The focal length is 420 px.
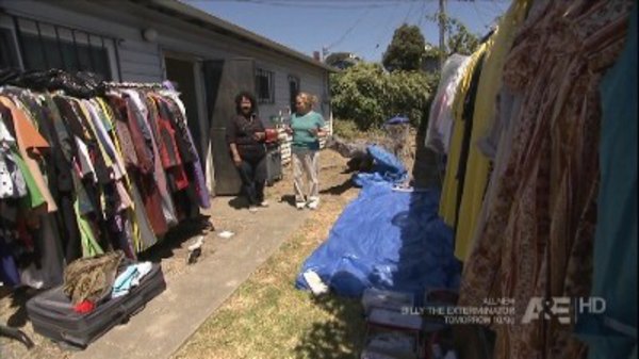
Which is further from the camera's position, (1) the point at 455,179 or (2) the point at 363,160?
(2) the point at 363,160

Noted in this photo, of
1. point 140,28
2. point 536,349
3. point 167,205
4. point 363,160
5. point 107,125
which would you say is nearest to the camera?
point 536,349

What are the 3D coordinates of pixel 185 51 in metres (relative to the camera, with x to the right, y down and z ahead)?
(-2.11, -2.01, 6.61)

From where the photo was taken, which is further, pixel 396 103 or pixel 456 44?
pixel 396 103

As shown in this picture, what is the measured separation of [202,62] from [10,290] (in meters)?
4.51

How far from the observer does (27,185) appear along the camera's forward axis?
307 cm

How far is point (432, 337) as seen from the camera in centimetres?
298

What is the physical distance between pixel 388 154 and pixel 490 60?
21.5 ft

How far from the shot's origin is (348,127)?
17.5m

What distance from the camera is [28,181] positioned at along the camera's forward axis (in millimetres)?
3078

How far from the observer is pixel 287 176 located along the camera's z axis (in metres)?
9.48

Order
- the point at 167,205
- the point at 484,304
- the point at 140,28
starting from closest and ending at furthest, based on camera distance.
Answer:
1. the point at 484,304
2. the point at 167,205
3. the point at 140,28

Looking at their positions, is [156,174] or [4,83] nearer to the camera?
[4,83]

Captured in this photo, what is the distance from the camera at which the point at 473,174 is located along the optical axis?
87.0 inches

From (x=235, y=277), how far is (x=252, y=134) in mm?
2608

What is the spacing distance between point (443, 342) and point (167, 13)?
5386 mm

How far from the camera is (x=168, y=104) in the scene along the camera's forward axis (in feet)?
15.7

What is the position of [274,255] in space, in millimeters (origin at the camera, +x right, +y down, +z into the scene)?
(-533, 891, 4938)

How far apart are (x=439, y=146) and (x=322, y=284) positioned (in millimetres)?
1907

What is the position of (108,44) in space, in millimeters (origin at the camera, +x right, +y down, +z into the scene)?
(-2528, -1617, 5012)

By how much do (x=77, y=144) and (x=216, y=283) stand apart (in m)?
1.84

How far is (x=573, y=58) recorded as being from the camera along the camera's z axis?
3.85 ft

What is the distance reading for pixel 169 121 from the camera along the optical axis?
471 cm
